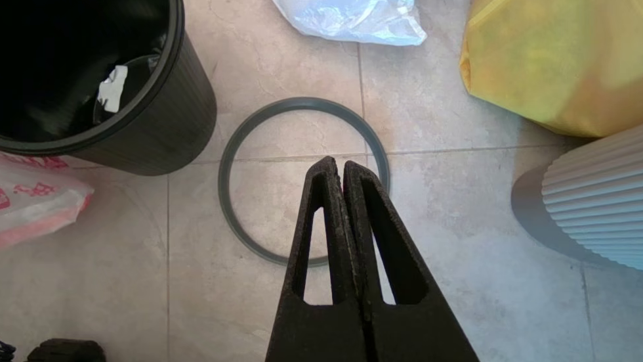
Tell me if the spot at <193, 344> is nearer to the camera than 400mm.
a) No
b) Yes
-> a
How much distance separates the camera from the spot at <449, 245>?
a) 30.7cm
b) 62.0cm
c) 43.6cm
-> b
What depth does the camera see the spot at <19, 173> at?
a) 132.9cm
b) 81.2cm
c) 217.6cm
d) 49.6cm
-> d
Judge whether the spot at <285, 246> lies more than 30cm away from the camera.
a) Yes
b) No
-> a
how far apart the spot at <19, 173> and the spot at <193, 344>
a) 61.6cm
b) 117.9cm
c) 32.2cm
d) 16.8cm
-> c
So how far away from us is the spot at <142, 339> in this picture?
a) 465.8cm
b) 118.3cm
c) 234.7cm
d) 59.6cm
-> d
